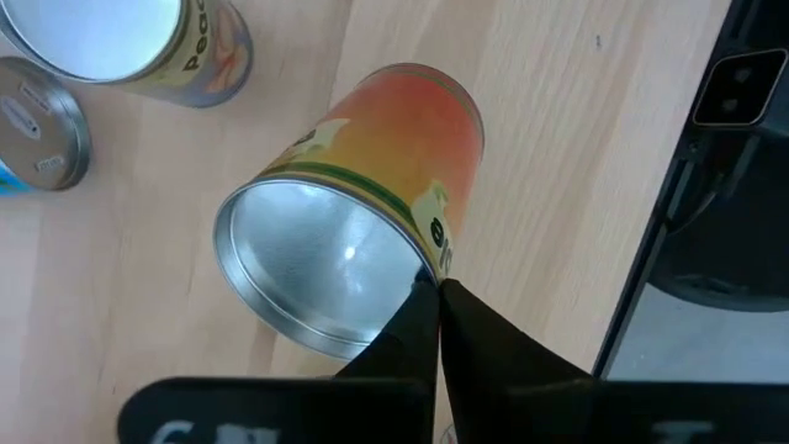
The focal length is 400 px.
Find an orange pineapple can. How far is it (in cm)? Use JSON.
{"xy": [340, 223], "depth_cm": 12.0}
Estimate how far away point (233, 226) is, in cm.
11.9
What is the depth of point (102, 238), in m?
0.250
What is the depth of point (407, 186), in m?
0.104
